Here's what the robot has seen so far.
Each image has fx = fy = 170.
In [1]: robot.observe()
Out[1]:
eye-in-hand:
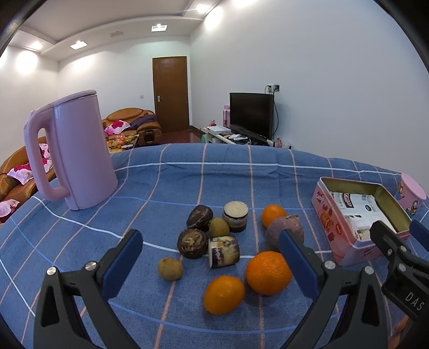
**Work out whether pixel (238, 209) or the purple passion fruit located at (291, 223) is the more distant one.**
Probably pixel (238, 209).

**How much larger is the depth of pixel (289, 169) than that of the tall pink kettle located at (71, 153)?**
That's about 0.081 m.

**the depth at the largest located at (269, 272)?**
Maybe 0.124 m.

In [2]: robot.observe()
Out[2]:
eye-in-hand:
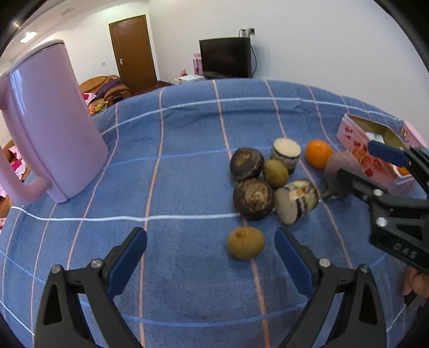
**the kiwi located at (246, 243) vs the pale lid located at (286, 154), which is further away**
The pale lid is the farther one.

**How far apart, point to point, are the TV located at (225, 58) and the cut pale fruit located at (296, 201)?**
It comes to 1.722 m.

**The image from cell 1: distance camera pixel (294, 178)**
Its depth is about 0.282 m.

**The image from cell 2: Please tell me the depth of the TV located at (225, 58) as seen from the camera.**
I'd estimate 1.282 m.

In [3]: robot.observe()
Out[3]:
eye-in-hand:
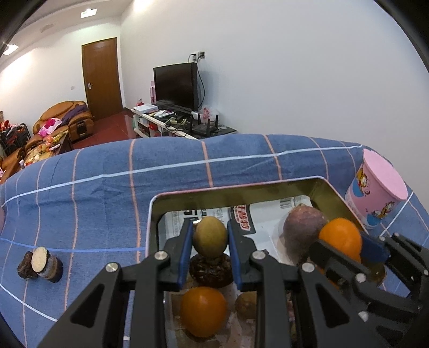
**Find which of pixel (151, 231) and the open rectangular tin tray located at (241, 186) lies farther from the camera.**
I think the open rectangular tin tray located at (241, 186).

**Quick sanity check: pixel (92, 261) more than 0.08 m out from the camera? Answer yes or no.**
Yes

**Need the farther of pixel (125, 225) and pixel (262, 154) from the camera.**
Pixel (262, 154) is further.

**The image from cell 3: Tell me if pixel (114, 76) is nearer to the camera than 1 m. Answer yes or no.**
No

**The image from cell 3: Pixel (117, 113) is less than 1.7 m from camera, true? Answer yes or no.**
No

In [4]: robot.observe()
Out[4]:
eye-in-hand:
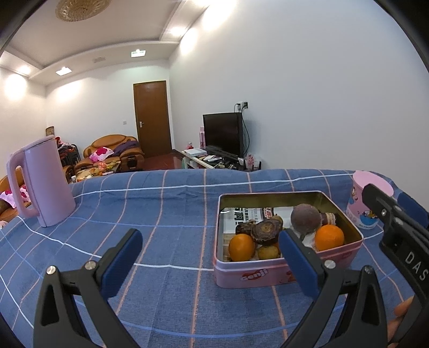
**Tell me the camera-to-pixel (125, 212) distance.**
Depth: 0.315 m.

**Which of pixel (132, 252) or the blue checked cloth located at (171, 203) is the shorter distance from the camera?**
Pixel (132, 252) is nearer.

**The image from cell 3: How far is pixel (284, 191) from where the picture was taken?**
Maybe 0.178 m.

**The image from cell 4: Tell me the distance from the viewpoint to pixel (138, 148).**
It's about 3.239 m away.

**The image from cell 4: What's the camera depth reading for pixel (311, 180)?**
About 0.304 m.

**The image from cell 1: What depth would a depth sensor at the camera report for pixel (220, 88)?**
Roughly 2.394 m from the viewpoint.

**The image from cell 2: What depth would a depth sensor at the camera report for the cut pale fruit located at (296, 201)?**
I'd say 0.115 m.

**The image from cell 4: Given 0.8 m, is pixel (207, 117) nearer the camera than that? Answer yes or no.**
No

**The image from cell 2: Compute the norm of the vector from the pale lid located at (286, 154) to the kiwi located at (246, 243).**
I get 0.102 m.

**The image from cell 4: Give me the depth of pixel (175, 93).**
Looks like 3.403 m.

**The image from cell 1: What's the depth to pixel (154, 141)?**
3.048 m.

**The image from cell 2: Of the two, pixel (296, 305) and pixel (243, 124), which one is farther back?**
Pixel (243, 124) lies farther out.

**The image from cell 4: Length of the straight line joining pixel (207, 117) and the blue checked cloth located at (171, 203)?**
Somewhere around 1.867 m.

